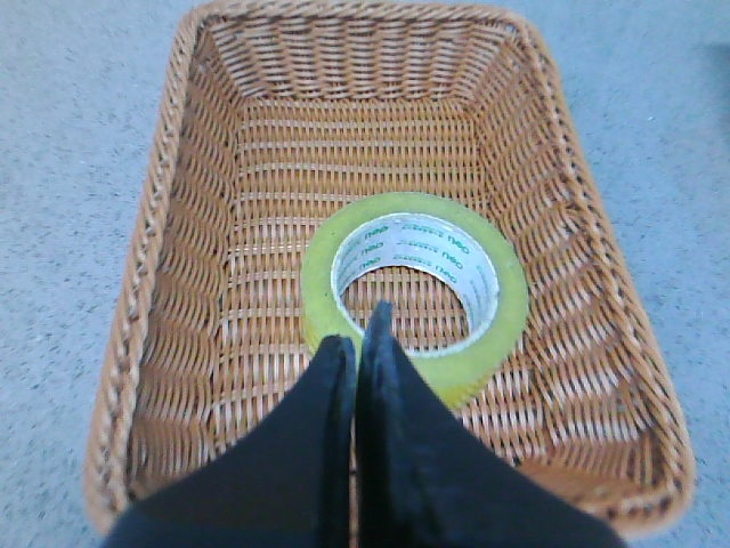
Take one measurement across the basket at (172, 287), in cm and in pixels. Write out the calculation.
Real size ≈ 23.9 cm
Edge pixels: (128, 264), (627, 270)
Size in pixels = √((627 − 128)² + (270 − 264)²) = 499 px
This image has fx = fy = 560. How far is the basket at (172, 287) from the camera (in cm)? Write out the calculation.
Distance = focal length × real size ÷ size in pixels = 560 × 23.9 ÷ 499 = 26.8 cm
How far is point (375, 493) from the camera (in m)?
0.082
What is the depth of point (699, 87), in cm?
48.2
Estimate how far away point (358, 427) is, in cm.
10.7
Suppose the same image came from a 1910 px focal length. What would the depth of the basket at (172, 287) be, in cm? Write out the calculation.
Distance = focal length × real size ÷ size in pixels = 1910 × 23.9 ÷ 499 = 91.5 cm
